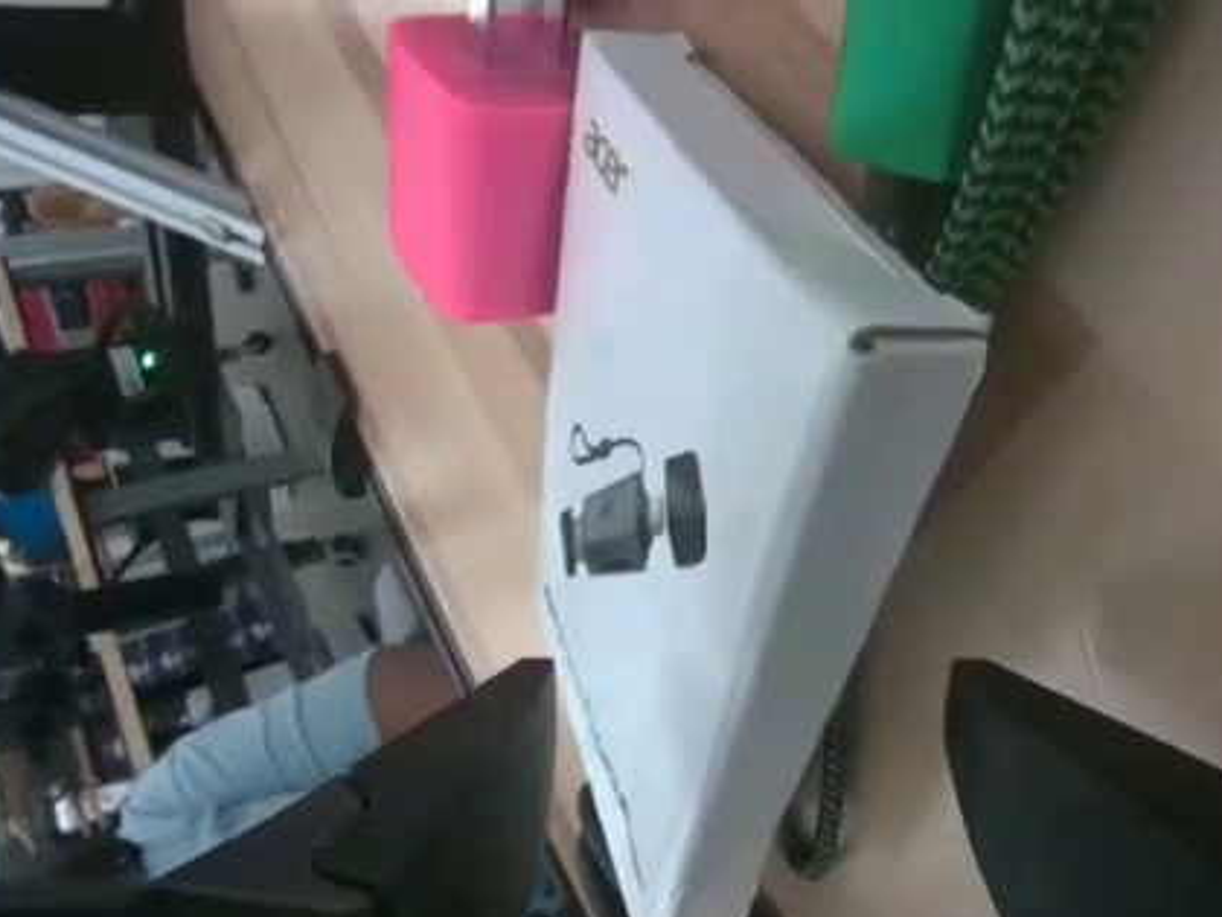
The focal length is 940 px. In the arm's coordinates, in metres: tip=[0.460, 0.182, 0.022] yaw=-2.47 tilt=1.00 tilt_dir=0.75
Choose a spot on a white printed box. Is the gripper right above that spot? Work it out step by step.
White printed box: pixel (720, 525)
Where the gripper would land: (759, 688)
Error right in the picture ≈ -0.006 m
Error up in the picture ≈ 0.019 m
Picture right, in the arm's axes = (cos(yaw), sin(yaw)) = (cos(-2.47), sin(-2.47)) = (-0.783, -0.622)
Picture up, in the arm's axes = (-sin(yaw), cos(yaw)) = (0.622, -0.783)
Move = error right * picture right + error up * picture up = -0.006 * (-0.783, -0.622) + 0.019 * (0.622, -0.783) = (0.017, -0.011) m
Target = tip + move = (0.460, 0.182) + (0.017, -0.011) = (0.477, 0.171) m
Distance to move = sqrt(0.017^2 + (-0.011)^2) = 0.02025 m
Lined up (within 0.02 m)? 0.02025 >= 0.02, so no
